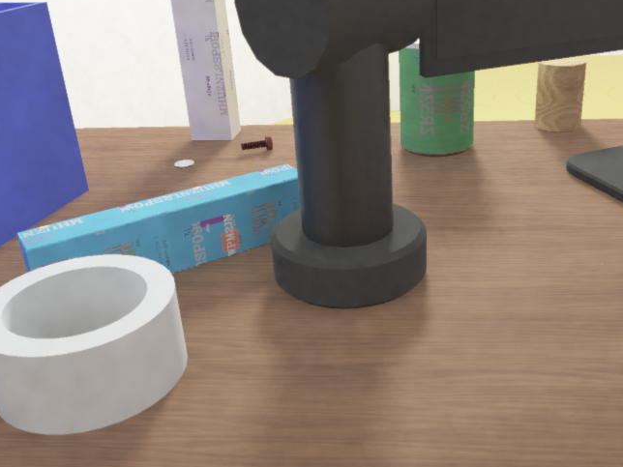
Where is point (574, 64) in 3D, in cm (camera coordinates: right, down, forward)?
(26.7, -17.2, 71.8)

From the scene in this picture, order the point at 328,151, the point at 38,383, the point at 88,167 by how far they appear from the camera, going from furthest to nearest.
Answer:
the point at 88,167, the point at 328,151, the point at 38,383

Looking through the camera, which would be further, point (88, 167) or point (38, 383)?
point (88, 167)

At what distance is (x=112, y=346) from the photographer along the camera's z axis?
0.36 meters

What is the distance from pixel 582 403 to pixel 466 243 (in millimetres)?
190

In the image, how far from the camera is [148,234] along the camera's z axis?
502mm

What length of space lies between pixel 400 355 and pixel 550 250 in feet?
0.55

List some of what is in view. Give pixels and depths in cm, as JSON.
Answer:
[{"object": "cylinder", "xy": [560, 95], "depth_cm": 72.7}, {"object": "can", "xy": [434, 108], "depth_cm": 67.8}]

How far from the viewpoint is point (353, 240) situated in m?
0.46

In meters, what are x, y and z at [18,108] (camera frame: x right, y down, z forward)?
(-0.235, -0.100, 0.592)

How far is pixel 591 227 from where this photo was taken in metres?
0.54

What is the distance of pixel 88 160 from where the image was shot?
2.502 feet

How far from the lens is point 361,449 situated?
34.6 centimetres

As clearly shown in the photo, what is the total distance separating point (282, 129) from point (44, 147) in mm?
278

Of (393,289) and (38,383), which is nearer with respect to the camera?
(38,383)

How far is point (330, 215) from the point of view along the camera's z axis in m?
0.46

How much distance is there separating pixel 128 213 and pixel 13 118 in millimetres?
157

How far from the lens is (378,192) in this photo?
45.4 centimetres
